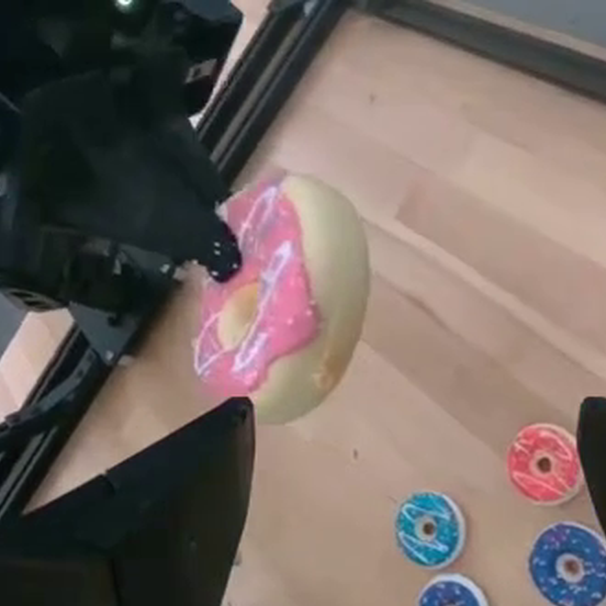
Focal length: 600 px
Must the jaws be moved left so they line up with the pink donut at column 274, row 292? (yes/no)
yes
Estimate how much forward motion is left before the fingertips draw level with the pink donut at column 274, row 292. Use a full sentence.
Along the tool axis, the pink donut at column 274, row 292 sits beyond the tool tip by 0.064 m.
